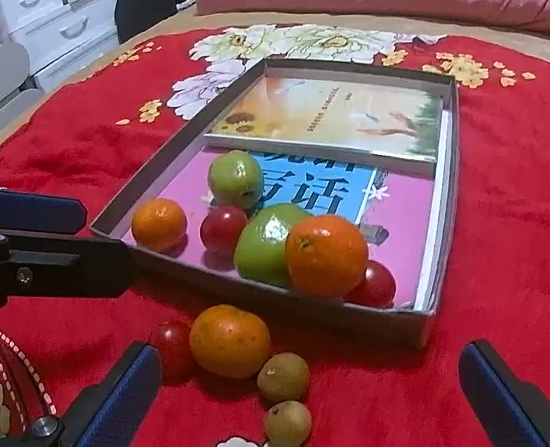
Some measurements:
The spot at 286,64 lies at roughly 42.4 cm from the camera.
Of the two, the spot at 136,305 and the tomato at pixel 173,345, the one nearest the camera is the tomato at pixel 173,345.
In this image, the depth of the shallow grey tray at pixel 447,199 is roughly 23.2 cm.
